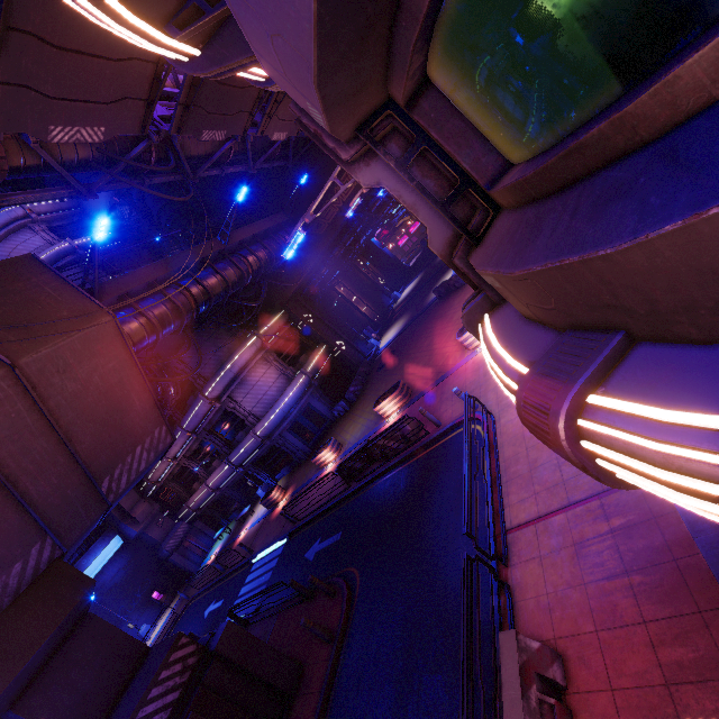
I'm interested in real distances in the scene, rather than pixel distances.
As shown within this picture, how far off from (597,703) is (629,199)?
6615 mm

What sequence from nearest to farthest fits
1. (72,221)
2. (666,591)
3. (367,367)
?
(666,591) < (367,367) < (72,221)

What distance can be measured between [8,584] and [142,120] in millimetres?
11499

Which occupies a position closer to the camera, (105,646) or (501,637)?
(501,637)

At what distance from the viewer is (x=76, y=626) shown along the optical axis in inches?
358

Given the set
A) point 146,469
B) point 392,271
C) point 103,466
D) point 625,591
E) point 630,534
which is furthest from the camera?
point 392,271

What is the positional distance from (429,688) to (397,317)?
3250 centimetres

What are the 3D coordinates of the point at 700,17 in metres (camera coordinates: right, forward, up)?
(1.32, 1.39, 1.32)

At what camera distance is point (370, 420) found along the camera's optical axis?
21453 millimetres

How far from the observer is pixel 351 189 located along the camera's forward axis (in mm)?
24797

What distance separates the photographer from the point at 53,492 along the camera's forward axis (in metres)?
9.18

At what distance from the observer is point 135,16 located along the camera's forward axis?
2789 mm

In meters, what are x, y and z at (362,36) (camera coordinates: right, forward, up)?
(0.02, 1.99, 1.79)

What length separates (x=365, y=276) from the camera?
46.3m

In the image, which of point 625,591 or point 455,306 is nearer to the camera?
point 625,591

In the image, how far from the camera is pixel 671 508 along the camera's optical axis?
572 cm

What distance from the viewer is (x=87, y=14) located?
270 centimetres

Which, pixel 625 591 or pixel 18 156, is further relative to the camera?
pixel 18 156

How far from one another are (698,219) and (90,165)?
14080 mm

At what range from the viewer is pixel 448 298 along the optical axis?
25.7 metres

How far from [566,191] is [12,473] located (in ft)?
38.5

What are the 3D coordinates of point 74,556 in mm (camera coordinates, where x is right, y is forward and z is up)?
(-24706, 31188, -17104)

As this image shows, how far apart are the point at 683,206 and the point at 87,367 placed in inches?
483
